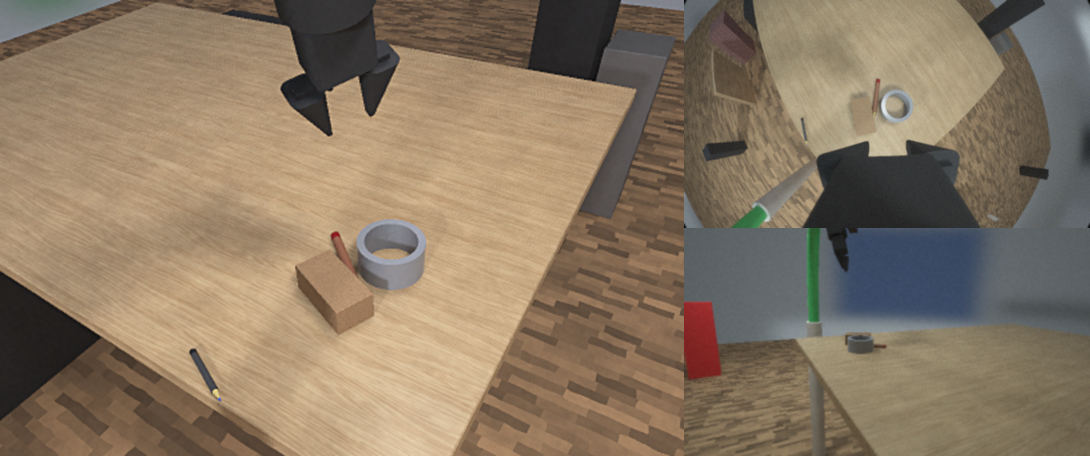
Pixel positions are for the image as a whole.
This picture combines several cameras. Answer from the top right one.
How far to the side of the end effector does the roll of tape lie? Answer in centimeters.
6.1 centimetres to the right.
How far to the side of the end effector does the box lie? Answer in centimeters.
6.6 centimetres to the left.
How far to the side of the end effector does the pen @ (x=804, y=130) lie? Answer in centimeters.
25.3 centimetres to the left.
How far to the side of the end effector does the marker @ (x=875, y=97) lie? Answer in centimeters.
3.3 centimetres to the left.
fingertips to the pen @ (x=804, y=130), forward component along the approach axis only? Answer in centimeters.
23.1 centimetres.
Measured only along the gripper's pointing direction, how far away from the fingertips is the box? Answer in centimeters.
24.7 centimetres.
